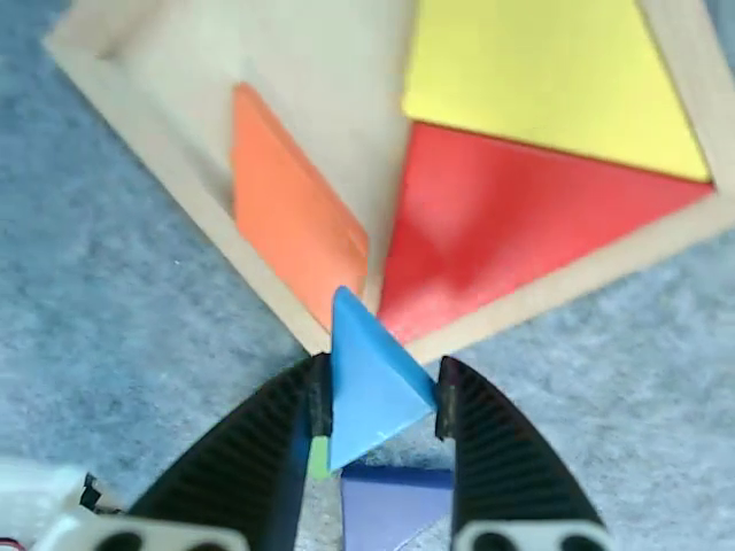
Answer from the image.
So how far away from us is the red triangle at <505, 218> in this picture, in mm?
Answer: 122 millimetres
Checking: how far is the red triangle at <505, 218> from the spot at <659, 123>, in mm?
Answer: 37 millimetres
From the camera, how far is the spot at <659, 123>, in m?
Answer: 0.108 metres
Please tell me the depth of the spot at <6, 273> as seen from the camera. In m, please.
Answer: 0.163 metres
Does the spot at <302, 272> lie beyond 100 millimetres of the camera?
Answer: yes
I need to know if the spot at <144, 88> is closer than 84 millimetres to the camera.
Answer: no
